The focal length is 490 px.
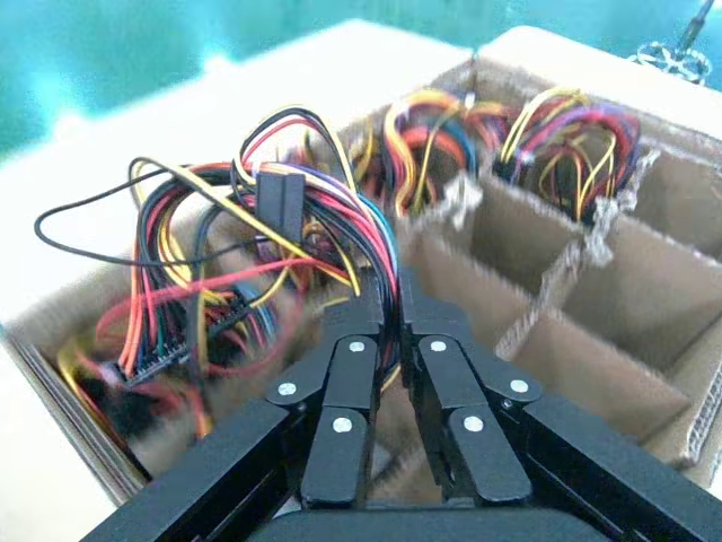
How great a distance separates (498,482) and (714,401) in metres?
0.185

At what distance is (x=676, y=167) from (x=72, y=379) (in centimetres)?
38.7

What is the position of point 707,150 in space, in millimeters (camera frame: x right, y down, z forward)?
(233, -81, 328)

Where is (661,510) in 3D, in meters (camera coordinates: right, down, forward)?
(0.047, 0.037, 0.075)

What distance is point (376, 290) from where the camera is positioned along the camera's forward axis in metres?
0.158

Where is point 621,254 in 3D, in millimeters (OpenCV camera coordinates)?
(160, -10, 300)

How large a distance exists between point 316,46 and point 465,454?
0.391 meters

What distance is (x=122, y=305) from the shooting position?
246mm

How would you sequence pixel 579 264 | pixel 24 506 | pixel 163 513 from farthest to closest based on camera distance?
1. pixel 579 264
2. pixel 24 506
3. pixel 163 513

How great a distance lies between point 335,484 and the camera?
0.081m

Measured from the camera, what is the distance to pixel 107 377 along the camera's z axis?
209mm

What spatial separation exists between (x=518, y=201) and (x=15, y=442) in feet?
0.920

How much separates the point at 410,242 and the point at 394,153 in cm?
8.2

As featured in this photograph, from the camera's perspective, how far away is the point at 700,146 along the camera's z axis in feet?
1.082

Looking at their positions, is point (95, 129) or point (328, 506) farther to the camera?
point (95, 129)

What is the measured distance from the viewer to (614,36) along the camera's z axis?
7.705 ft

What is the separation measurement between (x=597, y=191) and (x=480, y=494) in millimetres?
297

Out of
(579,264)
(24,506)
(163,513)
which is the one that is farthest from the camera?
(579,264)

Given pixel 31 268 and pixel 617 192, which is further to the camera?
pixel 617 192

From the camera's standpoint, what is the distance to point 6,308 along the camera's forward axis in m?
0.220

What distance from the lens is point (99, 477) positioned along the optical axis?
6.59 inches

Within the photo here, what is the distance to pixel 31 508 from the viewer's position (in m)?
0.173
